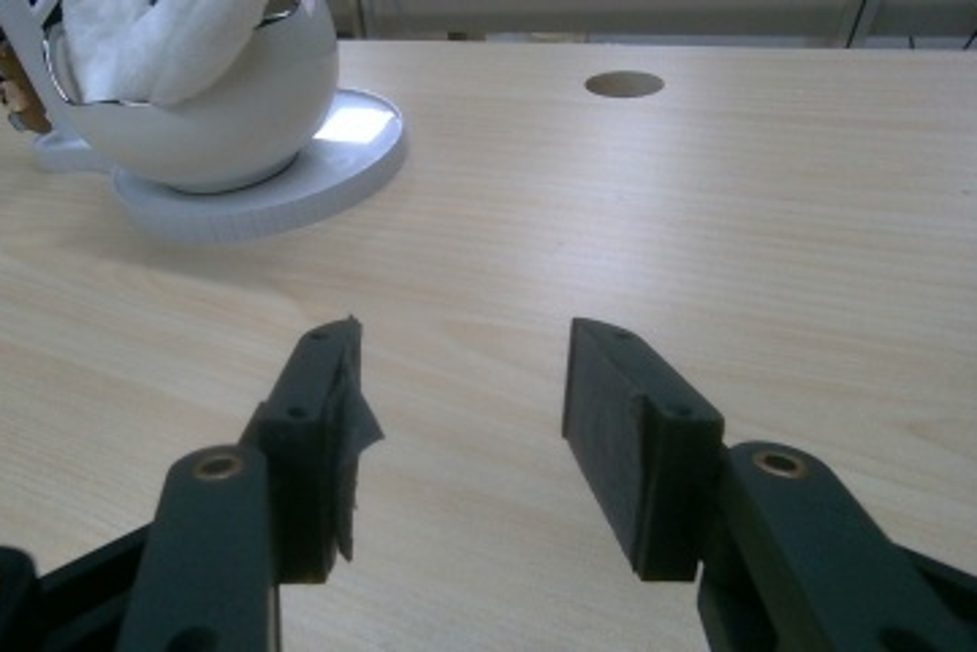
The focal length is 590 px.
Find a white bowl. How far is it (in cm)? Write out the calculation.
Position in the image: (210, 142)
Edge pixels: (70, 115), (334, 90)
Size in the image = sqrt((334 - 70)**2 + (115 - 90)**2) = 265 px
Real size ~ 11.8 cm
Distance from the camera = focal length * real size / size in the image = 590 * 11.8 / 265 = 26.3 cm
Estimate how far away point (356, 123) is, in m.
0.343
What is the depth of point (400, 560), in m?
0.154
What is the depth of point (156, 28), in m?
0.222
